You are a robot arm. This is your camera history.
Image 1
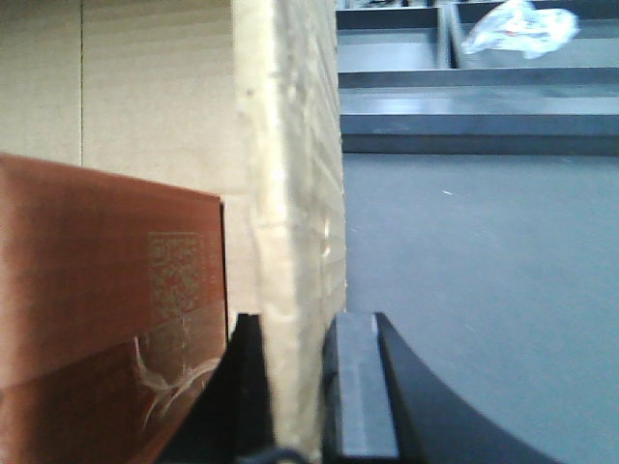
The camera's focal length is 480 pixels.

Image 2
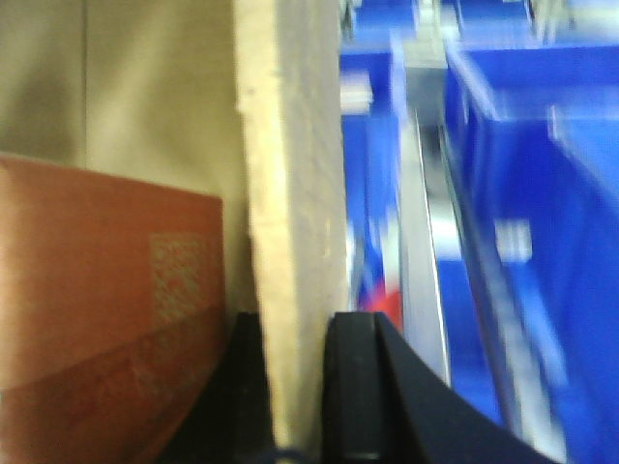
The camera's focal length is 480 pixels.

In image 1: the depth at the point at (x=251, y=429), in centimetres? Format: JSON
{"value_cm": 7.6}

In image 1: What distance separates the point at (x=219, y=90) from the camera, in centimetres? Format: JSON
{"value_cm": 28.5}

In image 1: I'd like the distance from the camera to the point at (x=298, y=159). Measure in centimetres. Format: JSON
{"value_cm": 8.6}

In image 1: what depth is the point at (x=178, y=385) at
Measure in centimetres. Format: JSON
{"value_cm": 23.5}

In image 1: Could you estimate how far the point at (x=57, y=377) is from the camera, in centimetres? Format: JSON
{"value_cm": 14.7}

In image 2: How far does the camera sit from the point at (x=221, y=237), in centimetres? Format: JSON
{"value_cm": 20.8}

